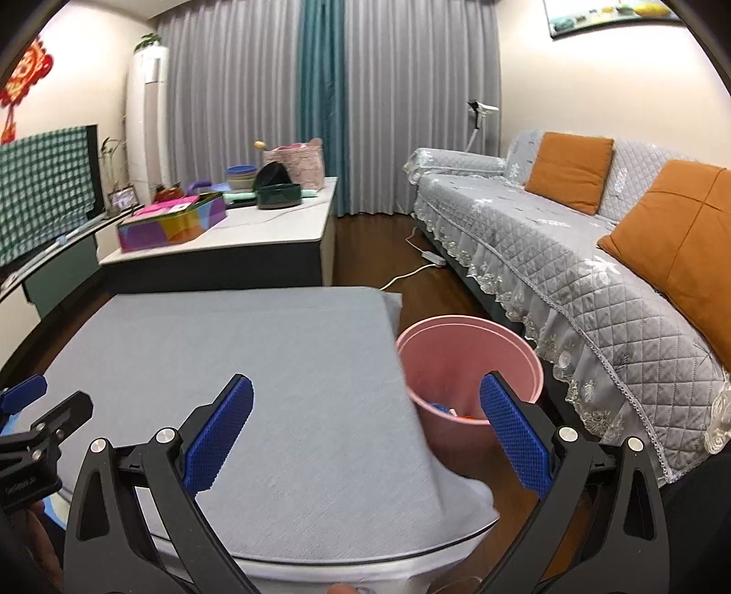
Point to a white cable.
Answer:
[422,267]

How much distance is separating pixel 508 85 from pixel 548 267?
216.1 cm

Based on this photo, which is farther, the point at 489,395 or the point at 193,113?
the point at 193,113

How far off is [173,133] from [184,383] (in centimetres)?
252.6

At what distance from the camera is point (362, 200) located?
227.2 centimetres

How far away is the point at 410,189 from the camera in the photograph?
2.24 m

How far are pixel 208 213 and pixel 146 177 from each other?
1.68 metres

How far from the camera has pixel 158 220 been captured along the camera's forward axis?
18.65 inches

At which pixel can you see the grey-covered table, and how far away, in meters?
(255, 366), 0.355 meters

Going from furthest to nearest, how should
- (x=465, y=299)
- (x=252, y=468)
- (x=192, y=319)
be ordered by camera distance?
(x=465, y=299) > (x=192, y=319) > (x=252, y=468)

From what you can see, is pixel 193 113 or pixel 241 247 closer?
pixel 241 247

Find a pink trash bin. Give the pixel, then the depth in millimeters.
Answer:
(471,361), 533 millimeters

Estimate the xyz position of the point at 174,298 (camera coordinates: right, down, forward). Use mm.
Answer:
(-409, -4, 500)

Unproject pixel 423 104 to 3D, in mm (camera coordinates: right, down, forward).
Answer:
(477, -1612, 1870)

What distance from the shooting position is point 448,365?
0.55 metres

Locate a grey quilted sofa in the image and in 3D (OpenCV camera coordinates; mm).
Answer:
(570, 257), at (447, -94, 489)

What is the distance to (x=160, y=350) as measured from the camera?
0.36 metres

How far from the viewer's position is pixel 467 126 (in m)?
1.97

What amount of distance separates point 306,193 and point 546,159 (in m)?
1.24

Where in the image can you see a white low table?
[238,237]

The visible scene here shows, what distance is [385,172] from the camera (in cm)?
215.7

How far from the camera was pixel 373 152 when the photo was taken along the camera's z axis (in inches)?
81.52
